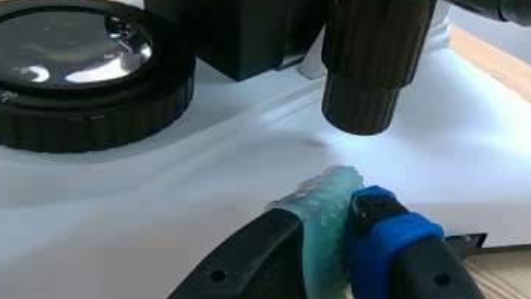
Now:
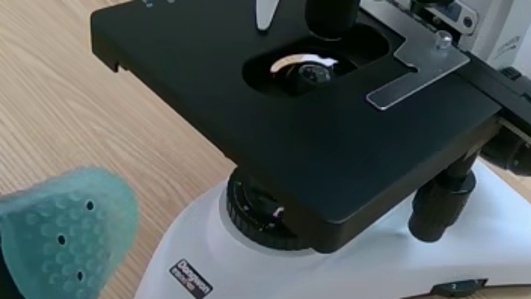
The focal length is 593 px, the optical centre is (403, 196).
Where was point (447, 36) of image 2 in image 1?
out of view
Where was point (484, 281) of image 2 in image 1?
[482, 238]
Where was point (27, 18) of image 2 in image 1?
out of view
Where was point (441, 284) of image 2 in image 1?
hidden
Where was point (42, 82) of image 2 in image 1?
out of view
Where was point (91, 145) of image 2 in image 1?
out of view
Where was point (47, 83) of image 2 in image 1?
out of view
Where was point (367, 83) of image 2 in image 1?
out of view
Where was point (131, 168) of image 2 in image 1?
out of view
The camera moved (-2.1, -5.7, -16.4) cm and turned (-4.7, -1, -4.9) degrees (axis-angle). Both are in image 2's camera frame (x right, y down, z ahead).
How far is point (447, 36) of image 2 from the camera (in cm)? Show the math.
In image 1: out of view, so can't triangulate
Estimated depth ≈ 28.3 cm
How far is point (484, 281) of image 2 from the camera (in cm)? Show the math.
In image 1: (482, 238)
Lens distortion: small
Without the rotation = (482, 238) rotated by (4.7, 1, 4.9) degrees = (491, 196)
Disparity in y = 196 - 281 = -85 px
Pixels from centre = 196 - 196 = 0 px
Depth = (focal length * move down - pixels from centre * move ahead) / disparity = (593 * (-5.7) - 0 * (-16.4)) / (-85) = (-3380.1 - 0) / (-85) = -3380.1 / (-85) = 39.8 cm
